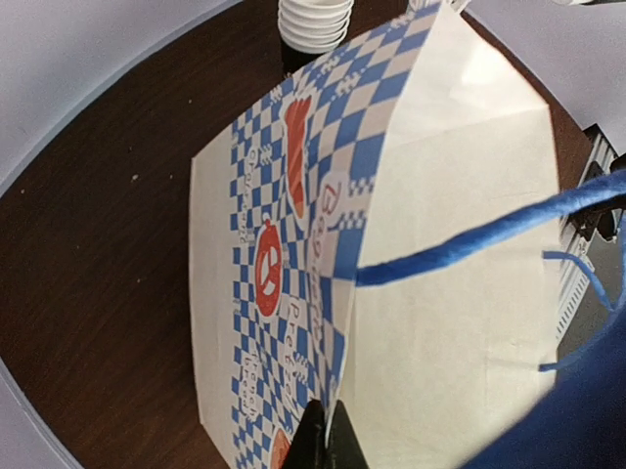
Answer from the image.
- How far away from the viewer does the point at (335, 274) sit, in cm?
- 9.2 cm.
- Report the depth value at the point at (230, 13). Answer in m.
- 0.474 m.
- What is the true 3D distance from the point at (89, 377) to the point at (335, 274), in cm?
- 43.5 cm.
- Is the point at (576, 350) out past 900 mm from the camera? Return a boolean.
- False
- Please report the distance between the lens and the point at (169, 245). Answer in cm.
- 39.1 cm.
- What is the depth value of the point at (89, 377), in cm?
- 34.1 cm.
